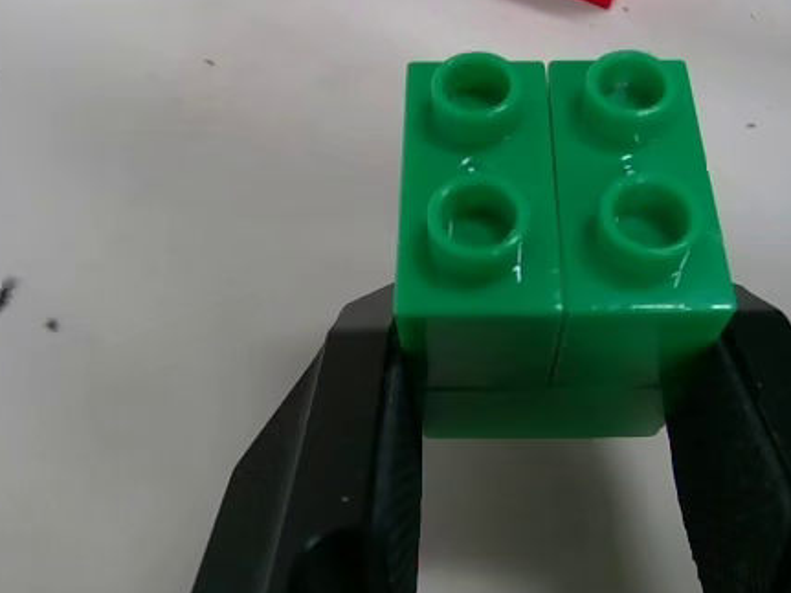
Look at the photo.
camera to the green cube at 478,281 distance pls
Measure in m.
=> 0.073 meters
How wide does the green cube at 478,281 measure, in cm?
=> 1.7 centimeters
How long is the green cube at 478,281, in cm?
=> 3.9 centimeters
